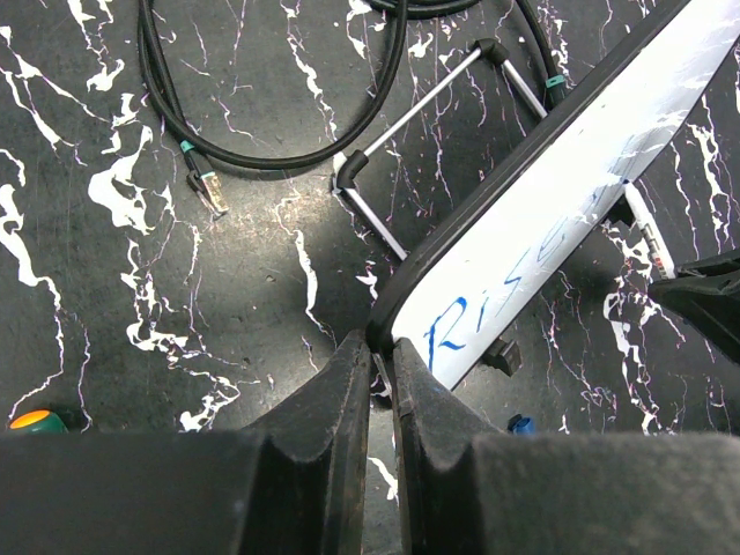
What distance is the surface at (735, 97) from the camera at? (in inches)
Roughly 16.5 in from the viewpoint.

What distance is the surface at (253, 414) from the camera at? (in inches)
Roughly 11.6 in from the viewpoint.

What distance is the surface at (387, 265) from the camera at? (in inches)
Roughly 12.7 in from the viewpoint.

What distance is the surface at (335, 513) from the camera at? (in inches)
Roughly 2.2 in from the viewpoint.

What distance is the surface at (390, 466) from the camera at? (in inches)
Roughly 12.6 in from the viewpoint.

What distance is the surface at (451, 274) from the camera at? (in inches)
Roughly 5.5 in from the viewpoint.

